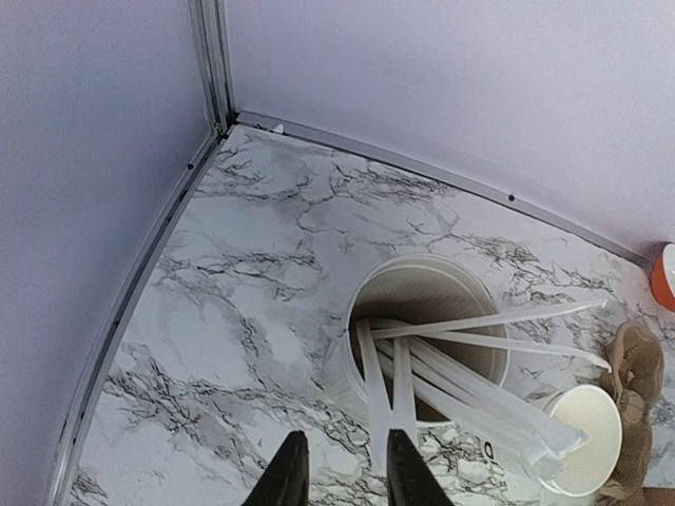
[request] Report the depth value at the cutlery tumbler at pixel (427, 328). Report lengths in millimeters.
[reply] 252 millimeters
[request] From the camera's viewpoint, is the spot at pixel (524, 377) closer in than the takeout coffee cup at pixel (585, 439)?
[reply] No
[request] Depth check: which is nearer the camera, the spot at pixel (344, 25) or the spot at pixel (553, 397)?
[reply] The spot at pixel (553, 397)
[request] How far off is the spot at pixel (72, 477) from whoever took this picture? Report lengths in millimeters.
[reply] 244 millimeters
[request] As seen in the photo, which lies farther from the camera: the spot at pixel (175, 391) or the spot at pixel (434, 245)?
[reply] The spot at pixel (434, 245)
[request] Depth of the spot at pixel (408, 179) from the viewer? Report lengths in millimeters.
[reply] 440 millimeters
